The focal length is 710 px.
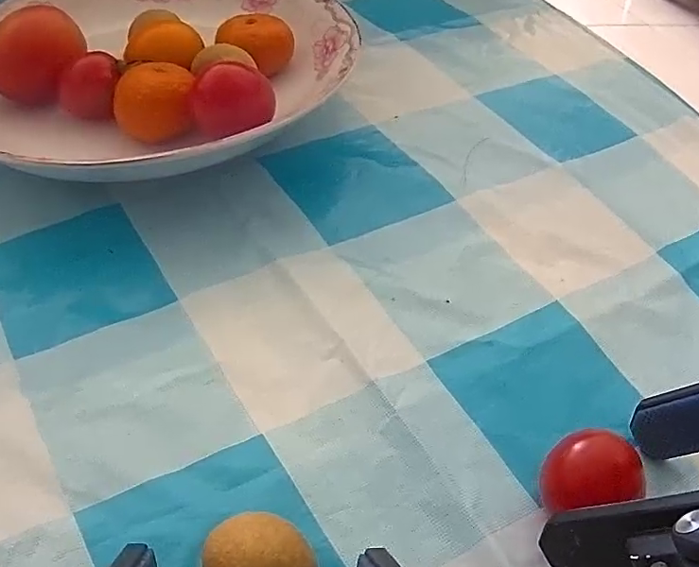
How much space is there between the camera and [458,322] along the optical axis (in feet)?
0.734

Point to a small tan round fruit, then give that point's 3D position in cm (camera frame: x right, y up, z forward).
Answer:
(259, 566), at (-1.8, -5.9, 13.8)

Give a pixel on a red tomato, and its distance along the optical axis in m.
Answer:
(590,469), 0.168 m

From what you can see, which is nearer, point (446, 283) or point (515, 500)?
point (515, 500)

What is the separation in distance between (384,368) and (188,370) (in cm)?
5.7

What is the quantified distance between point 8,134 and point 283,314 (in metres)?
0.140

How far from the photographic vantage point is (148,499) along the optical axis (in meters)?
0.169

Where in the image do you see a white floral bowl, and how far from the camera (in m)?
(321, 89), 0.263 m

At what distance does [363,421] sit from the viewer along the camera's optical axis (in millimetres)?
194

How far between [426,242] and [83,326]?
0.119 m

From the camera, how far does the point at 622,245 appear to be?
258mm

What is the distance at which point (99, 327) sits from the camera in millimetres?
208

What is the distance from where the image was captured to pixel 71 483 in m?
0.169

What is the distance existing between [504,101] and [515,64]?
4.0 centimetres

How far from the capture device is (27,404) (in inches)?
7.25

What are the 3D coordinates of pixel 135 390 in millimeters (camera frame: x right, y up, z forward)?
(-61, -30, 193)

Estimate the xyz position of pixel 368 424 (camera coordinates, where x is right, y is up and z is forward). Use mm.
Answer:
(5, -39, 193)

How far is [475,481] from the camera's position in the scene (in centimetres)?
18.4

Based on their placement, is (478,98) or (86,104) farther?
(478,98)

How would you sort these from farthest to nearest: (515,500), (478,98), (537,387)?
(478,98), (537,387), (515,500)
